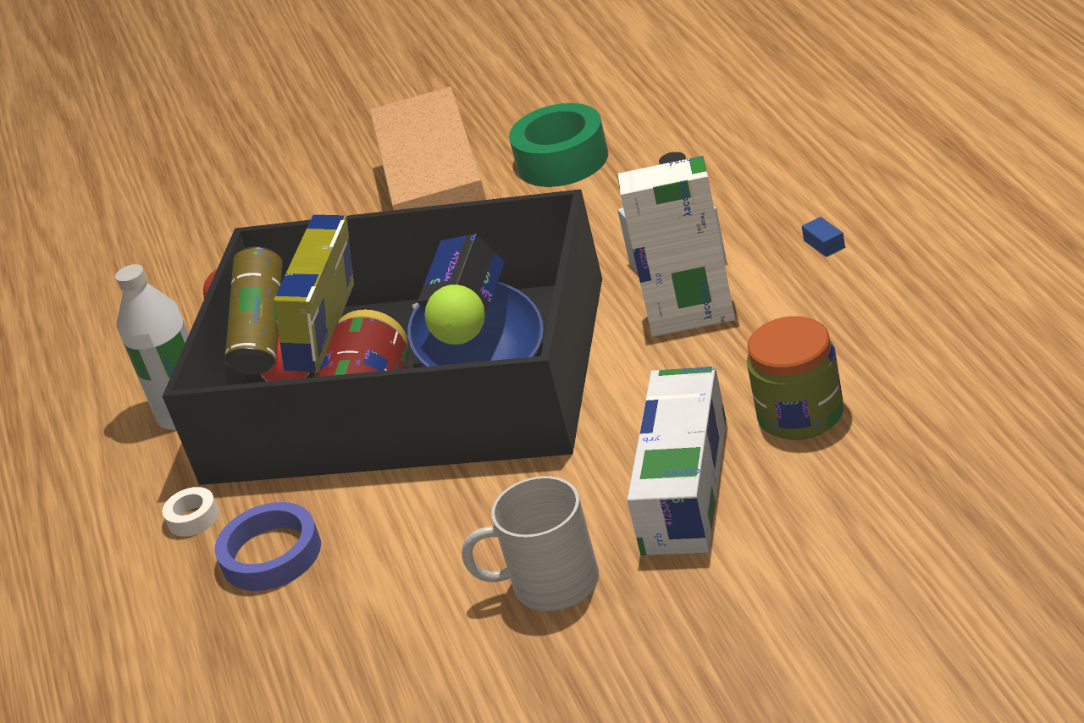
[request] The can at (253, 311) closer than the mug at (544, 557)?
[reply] no
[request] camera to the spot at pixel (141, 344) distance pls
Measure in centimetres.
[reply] ~207 cm
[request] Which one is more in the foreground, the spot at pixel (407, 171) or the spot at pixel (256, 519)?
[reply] the spot at pixel (256, 519)
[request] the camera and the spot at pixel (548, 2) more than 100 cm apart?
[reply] yes
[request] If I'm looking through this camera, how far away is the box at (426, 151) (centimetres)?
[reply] ~231 cm
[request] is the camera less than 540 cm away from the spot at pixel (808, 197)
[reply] yes
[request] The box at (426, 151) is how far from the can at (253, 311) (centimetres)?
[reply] ~34 cm
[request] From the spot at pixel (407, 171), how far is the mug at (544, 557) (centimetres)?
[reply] ~68 cm
